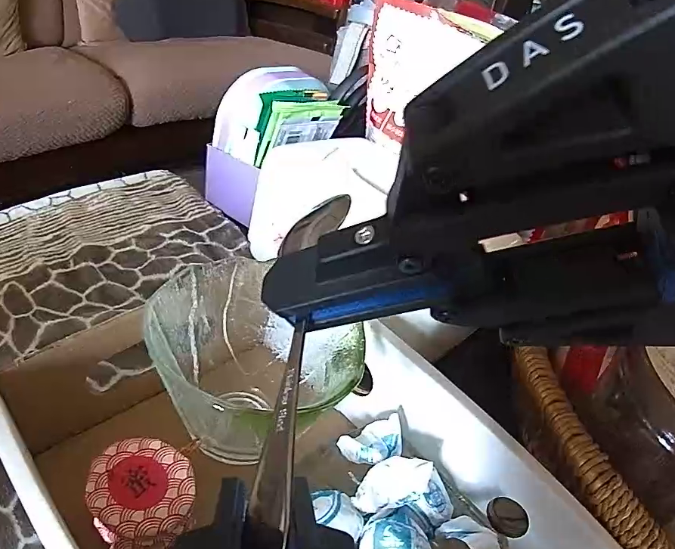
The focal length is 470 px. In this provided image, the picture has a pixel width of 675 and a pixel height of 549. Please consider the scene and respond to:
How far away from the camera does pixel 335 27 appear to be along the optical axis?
1211 mm

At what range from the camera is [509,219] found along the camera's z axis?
0.281 ft

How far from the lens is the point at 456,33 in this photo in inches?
12.09

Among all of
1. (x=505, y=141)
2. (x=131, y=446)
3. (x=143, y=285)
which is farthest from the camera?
(x=143, y=285)

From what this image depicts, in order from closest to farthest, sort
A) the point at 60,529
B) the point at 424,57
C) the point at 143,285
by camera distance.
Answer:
1. the point at 60,529
2. the point at 143,285
3. the point at 424,57

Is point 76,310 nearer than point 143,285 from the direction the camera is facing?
Yes

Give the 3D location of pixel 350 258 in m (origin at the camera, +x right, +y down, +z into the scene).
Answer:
(0.003, -0.004, 0.116)

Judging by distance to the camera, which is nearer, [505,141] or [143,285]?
[505,141]

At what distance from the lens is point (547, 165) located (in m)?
0.074

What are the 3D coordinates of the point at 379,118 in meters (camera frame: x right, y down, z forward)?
(0.039, -0.138, 0.394)

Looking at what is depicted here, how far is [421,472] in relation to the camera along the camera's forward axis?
188 millimetres

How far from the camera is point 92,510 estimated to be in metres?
0.138

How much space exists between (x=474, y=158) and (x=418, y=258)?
0.033 m

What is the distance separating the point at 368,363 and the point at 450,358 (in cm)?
10.9

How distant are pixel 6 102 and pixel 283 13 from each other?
3.030ft

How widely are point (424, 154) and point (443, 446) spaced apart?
173 millimetres

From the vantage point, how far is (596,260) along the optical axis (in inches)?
4.50

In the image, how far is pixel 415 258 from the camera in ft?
0.349

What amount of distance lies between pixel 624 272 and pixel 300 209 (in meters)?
0.222

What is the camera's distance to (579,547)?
167 mm

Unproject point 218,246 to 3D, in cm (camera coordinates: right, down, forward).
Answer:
(-9.4, -2.3, 36.4)

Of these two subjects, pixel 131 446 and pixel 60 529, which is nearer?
pixel 60 529

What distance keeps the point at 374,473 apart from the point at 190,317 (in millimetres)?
113
